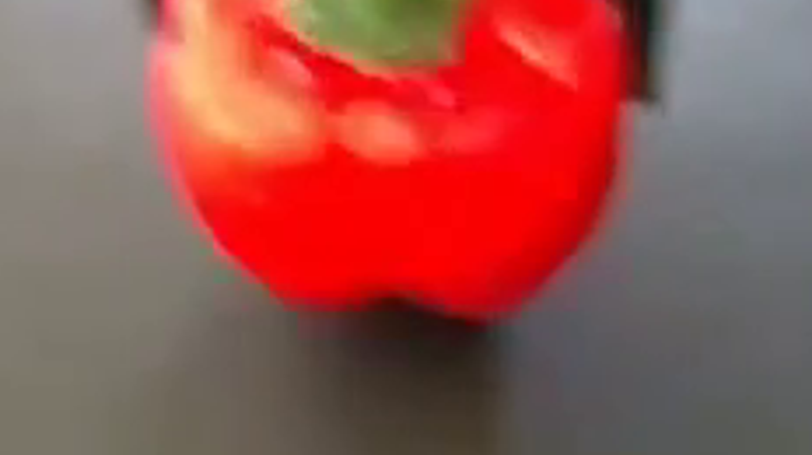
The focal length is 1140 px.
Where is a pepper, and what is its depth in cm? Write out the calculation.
Pixel: (393, 47)
Endpoints: (157, 29), (631, 71)
Size in the image = √((631 − 157)² + (71 − 29)²) = 476 px
Real size ≈ 7.5 cm
Depth = focal length × real size / size in the image = 1140 × 7.5 / 476 = 18.0 cm
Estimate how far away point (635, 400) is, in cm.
21.3
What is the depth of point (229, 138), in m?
0.17
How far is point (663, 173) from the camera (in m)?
0.24
